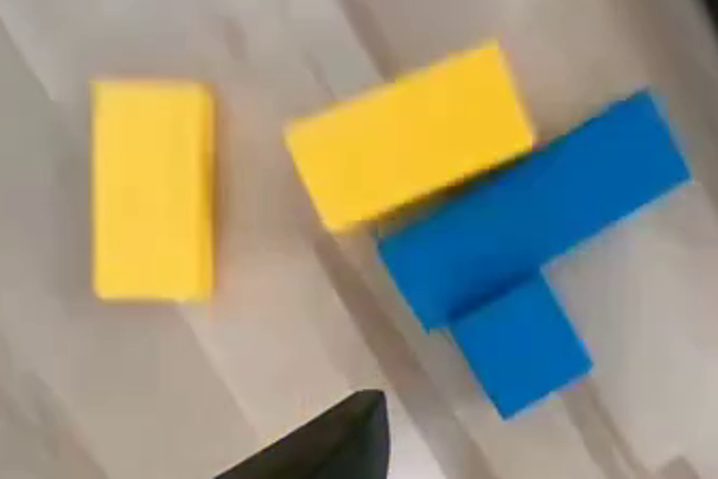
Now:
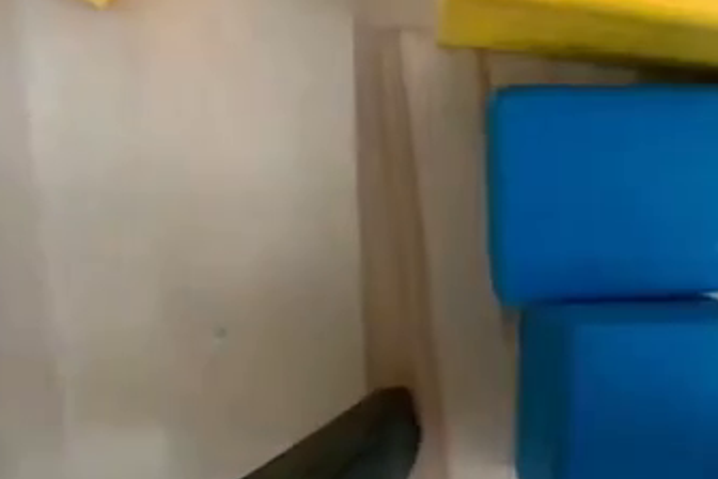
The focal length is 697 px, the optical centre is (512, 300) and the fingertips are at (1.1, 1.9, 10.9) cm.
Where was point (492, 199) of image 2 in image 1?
[400, 292]
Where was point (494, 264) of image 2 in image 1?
[416, 319]
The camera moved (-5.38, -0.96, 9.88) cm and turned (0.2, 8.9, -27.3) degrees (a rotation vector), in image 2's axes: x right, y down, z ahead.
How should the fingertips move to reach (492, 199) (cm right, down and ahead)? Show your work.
Same point in image 1: (400, 292)
Lens distortion: small
Without the rotation = (400, 292) rotated by (-0.2, -8.9, 27.3) degrees = (306, 216)
Disparity in x = 306 - 492 = -186 px
Pixels from centre = 306 - 512 = -206 px
Depth = (focal length * move right - pixels from centre * move ahead) / disparity = (697 * (-5.38) - (-206) * 9.88) / (-186) = (-3749.86 - (-2035.28)) / (-186) = -1714.58 / (-186) = 9.2 cm
Right of the camera = (x - centre x) * depth / focal length = (492 - 512) * 9.2 / 697 = -0.3 cm
Down from the camera = (y - centre y) * depth / focal length = (199 - 300) * 9.2 / 697 = -1.3 cm
Offset = (right, down, depth) - fingertips = (-0.3, -1.3, 9.2) - (1.1, 1.9, 10.9) = (-1.4, -3.2, -1.7) cm
Between the fingers? no
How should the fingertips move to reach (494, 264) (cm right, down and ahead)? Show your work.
Same point in image 1: (416, 319)
Lens distortion: small
Without the rotation = (416, 319) rotated by (-0.2, -8.9, 27.3) degrees = (308, 248)
Disparity in x = 308 - 494 = -186 px
Pixels from centre = 308 - 512 = -204 px
Depth = (focal length * move right - pixels from centre * move ahead) / disparity = (697 * (-5.38) - (-204) * 9.88) / (-186) = (-3749.86 - (-2015.52)) / (-186) = -1734.34 / (-186) = 9.3 cm
Right of the camera = (x - centre x) * depth / focal length = (494 - 512) * 9.3 / 697 = -0.2 cm
Down from the camera = (y - centre y) * depth / focal length = (264 - 300) * 9.3 / 697 = -0.5 cm
Offset = (right, down, depth) - fingertips = (-0.2, -0.5, 9.3) - (1.1, 1.9, 10.9) = (-1.3, -2.4, -1.6) cm
Between the fingers? no
